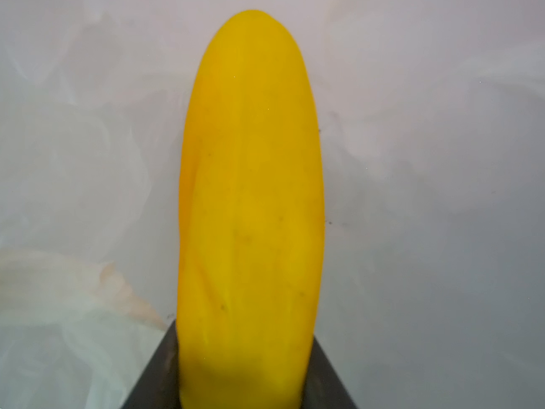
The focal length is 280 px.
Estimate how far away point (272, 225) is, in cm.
7.4
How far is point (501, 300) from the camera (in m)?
0.186
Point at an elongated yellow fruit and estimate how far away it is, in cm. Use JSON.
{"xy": [251, 218], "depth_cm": 7.3}
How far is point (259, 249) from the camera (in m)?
0.072
